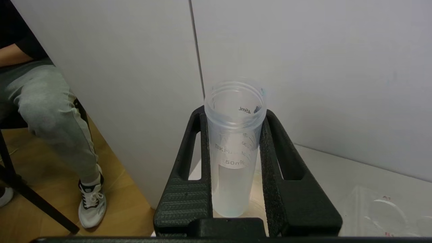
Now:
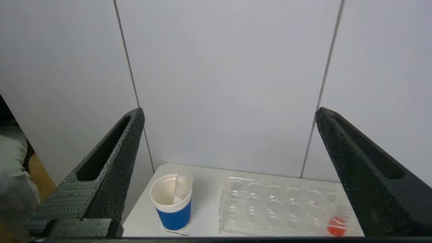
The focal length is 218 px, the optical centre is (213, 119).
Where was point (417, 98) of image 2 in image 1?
out of view
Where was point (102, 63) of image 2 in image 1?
out of view
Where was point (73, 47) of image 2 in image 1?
out of view
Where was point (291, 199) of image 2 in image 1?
out of view
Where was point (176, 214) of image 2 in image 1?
out of view
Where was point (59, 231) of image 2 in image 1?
on the gripper
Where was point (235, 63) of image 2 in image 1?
out of view
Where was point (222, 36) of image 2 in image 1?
out of view
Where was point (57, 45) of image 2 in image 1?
out of view
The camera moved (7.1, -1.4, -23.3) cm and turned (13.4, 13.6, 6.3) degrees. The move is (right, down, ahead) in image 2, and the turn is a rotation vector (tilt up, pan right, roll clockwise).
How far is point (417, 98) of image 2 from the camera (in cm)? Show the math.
Match in image 1: out of view, so can't triangulate
Depth by eye ~ 39.3 cm
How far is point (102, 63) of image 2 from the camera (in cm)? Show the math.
Match in image 1: out of view, so can't triangulate
Depth by eye ~ 50.6 cm
